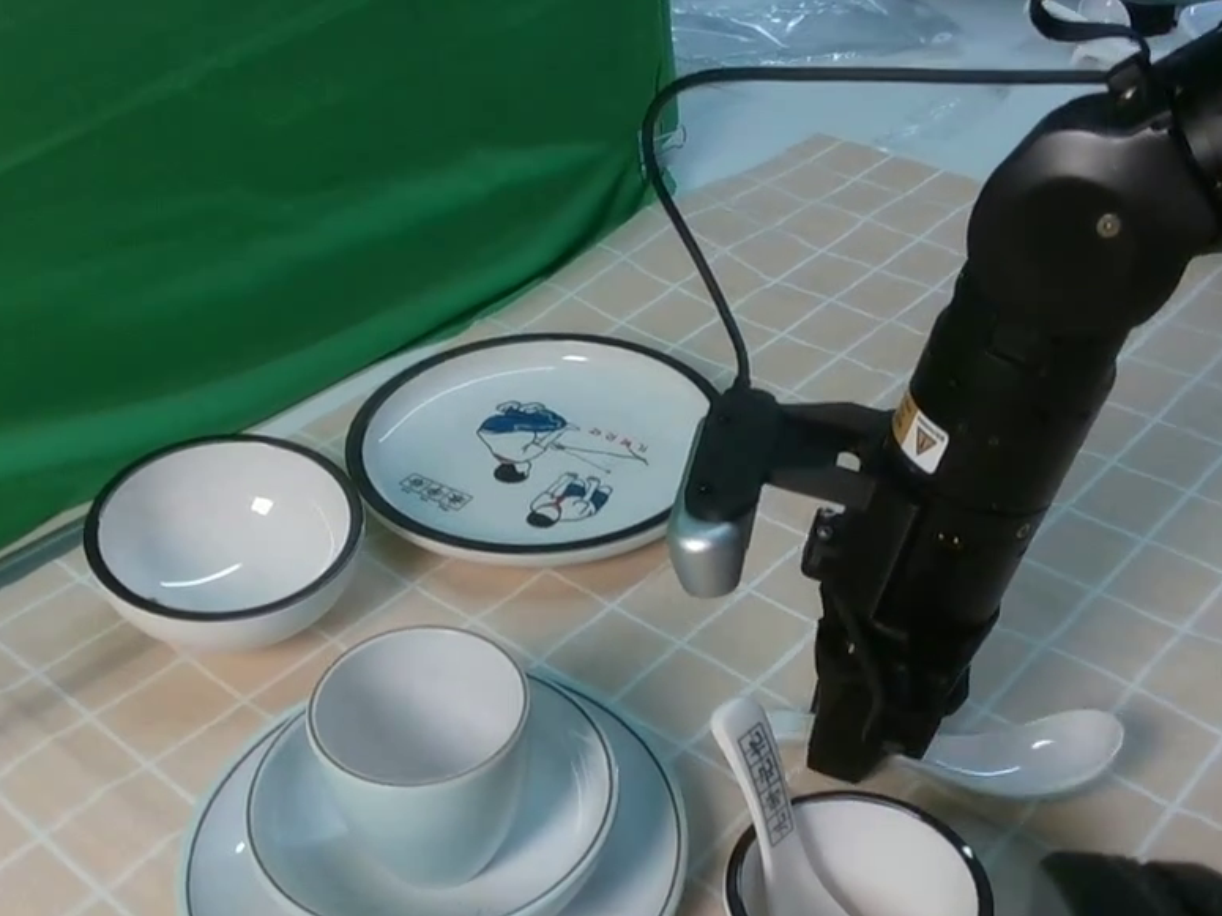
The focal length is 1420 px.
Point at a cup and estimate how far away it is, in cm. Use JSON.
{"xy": [417, 702], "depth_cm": 49.2}
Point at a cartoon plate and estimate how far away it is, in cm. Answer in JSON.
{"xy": [514, 453], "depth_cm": 71.0}
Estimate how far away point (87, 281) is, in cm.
65.0
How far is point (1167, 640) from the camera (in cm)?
60.6
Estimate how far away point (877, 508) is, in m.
0.463
